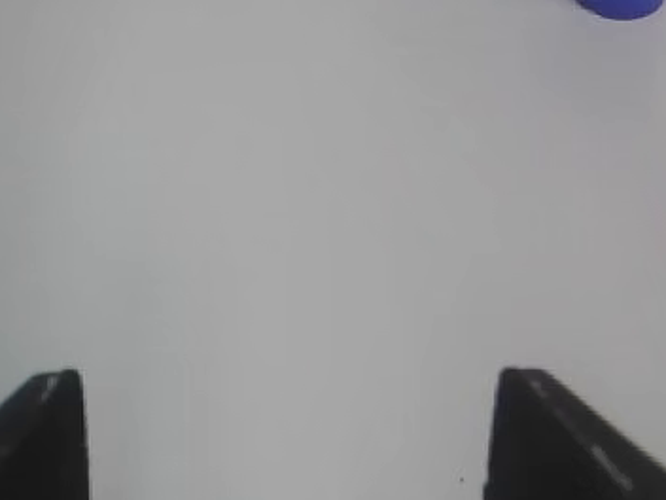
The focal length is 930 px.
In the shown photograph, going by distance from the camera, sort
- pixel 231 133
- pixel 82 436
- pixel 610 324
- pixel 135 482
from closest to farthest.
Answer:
pixel 82 436
pixel 135 482
pixel 610 324
pixel 231 133

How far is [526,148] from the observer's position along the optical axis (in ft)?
1.537

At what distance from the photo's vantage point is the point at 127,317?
415 mm

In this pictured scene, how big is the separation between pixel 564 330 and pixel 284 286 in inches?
4.81

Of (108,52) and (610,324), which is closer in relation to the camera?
(610,324)

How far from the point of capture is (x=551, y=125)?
1.564ft

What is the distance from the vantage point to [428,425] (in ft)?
1.258

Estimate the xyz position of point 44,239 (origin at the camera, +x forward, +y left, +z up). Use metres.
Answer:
(0.440, 0.139, 0.005)

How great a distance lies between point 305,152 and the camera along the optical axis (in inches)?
18.49

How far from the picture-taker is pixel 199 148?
47.3cm

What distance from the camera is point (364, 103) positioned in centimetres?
48.9

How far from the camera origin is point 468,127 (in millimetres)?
477

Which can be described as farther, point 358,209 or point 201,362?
point 358,209

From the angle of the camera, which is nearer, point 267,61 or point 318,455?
point 318,455

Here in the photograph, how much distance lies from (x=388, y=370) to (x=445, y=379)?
0.077 ft

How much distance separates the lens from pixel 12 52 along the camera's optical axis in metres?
0.520

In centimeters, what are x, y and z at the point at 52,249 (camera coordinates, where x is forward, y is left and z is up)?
(43.7, 13.4, 0.0)

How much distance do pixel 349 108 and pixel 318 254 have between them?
0.095 meters

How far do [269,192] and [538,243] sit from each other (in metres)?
0.129

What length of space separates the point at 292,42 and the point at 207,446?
24.1 cm

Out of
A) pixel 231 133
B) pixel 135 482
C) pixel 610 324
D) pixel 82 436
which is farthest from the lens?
pixel 231 133

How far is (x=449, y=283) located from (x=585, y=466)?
1.083ft

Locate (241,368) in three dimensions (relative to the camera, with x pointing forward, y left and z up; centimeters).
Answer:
(39.9, 3.9, -5.0)
